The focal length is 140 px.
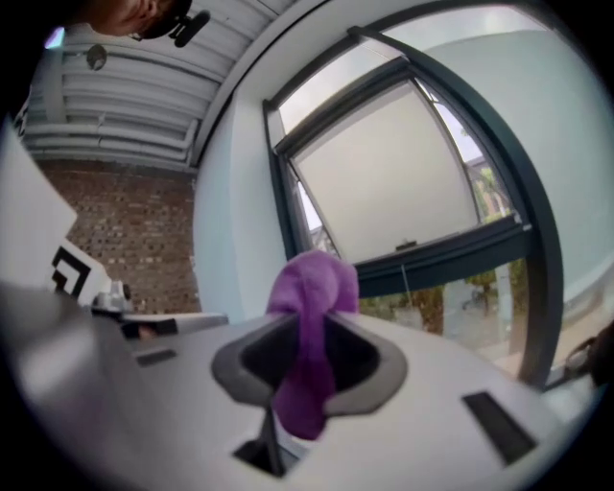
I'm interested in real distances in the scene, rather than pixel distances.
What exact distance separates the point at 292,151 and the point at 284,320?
0.896 m

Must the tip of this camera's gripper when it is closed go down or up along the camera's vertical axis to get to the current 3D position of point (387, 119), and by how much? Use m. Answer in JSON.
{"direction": "up", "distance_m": 0.636}

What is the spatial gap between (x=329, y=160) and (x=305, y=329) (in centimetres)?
82.8

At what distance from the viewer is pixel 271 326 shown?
75 millimetres

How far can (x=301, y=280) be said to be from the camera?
0.112 meters

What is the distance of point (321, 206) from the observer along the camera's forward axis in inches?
33.20

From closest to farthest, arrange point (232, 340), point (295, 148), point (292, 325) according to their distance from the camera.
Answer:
1. point (232, 340)
2. point (292, 325)
3. point (295, 148)

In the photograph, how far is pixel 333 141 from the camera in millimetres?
690

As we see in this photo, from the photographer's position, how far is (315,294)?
0.109m

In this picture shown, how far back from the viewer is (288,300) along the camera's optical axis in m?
0.105

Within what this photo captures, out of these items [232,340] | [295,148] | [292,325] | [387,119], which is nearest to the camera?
[232,340]

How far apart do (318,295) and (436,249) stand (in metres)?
0.412

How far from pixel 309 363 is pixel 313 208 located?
2.696 ft

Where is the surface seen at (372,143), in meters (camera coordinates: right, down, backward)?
(0.308, -0.481, -0.593)

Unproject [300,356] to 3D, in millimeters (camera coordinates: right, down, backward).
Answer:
(-7, 93, -100)

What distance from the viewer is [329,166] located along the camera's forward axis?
0.747 metres

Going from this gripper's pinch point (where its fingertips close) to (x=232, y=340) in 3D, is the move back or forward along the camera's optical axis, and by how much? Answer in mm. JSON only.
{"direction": "back", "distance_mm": 51}

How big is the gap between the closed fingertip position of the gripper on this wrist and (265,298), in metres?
0.470

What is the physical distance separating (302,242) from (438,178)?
0.683m

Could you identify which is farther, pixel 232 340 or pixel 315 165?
pixel 315 165

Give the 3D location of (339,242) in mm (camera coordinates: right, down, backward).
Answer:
(175, 1, -844)

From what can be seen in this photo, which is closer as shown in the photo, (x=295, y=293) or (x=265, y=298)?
(x=295, y=293)

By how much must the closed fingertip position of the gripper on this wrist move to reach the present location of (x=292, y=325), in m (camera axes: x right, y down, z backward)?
(-0.005, 0.005, 0.014)

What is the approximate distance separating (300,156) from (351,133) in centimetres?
31.9

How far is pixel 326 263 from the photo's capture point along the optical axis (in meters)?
0.124

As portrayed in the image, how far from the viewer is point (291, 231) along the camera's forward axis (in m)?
0.678

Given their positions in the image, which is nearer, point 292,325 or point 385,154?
point 292,325
